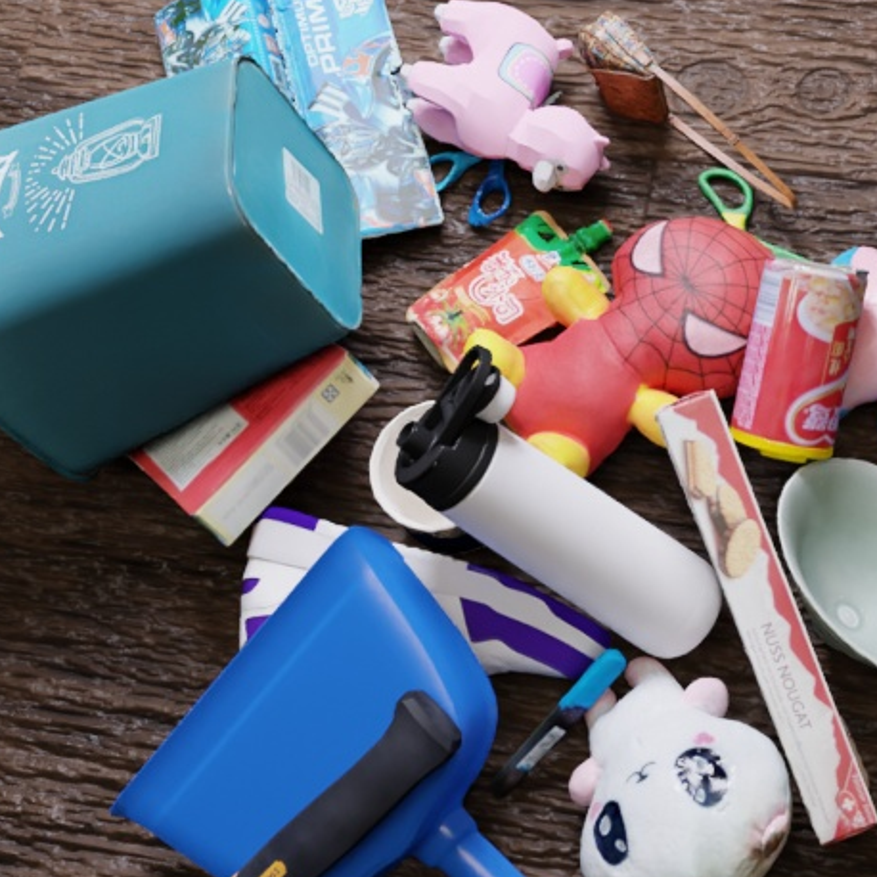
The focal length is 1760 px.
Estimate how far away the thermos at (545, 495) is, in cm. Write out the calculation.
Edge pixels: (429, 404), (690, 652)
Physical size across the view ≈ 21.9 cm
Size in pixels = √((690 − 429)² + (652 − 404)²) = 360 px
Distance = focal length × physical size / size in pixels = 1760 × 21.9 / 360 = 107.1 cm
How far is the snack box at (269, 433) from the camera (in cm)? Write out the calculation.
Edge pixels: (340, 347), (184, 512)
Physical size across the view ≈ 15.1 cm
Size in pixels = √((340 − 184)² + (512 − 347)²) = 227 px
Distance = focal length × physical size / size in pixels = 1760 × 15.1 / 227 = 117.1 cm
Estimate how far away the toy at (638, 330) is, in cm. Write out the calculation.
Edge pixels: (512, 384), (773, 253)
Physical size across the view ≈ 19.3 cm
Size in pixels = √((773 − 512)² + (384 − 253)²) = 292 px
Distance = focal length × physical size / size in pixels = 1760 × 19.3 / 292 = 116.3 cm
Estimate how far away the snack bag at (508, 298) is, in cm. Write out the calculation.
Edge pixels: (430, 353), (605, 222)
Physical size across the view ≈ 15.3 cm
Size in pixels = √((605 − 430)² + (353 − 222)²) = 219 px
Distance = focal length × physical size / size in pixels = 1760 × 15.3 / 219 = 123.0 cm
